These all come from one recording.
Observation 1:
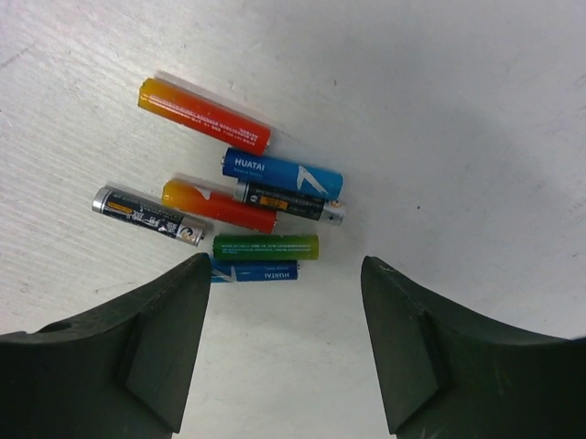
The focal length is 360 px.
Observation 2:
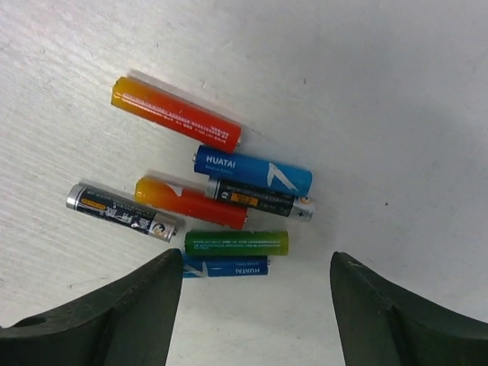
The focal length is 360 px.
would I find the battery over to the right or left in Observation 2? left
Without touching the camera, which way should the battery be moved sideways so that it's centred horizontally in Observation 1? right
